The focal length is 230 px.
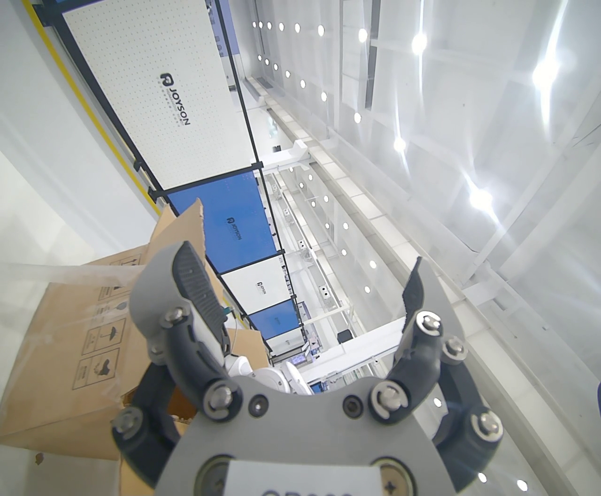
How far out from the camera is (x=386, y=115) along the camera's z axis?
525.4cm

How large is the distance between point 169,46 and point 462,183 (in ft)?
15.75

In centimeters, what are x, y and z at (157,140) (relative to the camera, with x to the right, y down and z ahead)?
(-138.7, -99.8, 201.2)

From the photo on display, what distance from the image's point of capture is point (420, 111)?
4417mm

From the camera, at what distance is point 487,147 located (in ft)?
11.72

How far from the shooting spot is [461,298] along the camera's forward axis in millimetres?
4878

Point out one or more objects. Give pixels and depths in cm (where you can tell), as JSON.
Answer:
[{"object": "cardboard box", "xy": [56, 375]}, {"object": "blue panel", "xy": [229, 229], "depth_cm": 301.3}, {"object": "white pegboard panel", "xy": [155, 93], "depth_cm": 176.9}]

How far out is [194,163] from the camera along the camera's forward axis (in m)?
2.27

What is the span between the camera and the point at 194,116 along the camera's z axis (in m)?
1.99

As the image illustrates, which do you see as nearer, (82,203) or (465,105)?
(82,203)

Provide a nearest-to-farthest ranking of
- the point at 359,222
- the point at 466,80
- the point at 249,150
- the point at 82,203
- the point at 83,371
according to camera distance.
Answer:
the point at 83,371
the point at 82,203
the point at 249,150
the point at 466,80
the point at 359,222

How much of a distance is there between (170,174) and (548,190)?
15.950 feet

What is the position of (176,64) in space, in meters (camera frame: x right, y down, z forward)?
(-1.035, -1.464, 1.686)

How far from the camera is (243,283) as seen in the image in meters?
3.94

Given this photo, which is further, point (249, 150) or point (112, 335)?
point (249, 150)

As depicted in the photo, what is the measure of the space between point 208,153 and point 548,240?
15.286ft

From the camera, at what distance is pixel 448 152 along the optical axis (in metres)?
4.22

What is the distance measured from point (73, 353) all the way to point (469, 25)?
5032mm
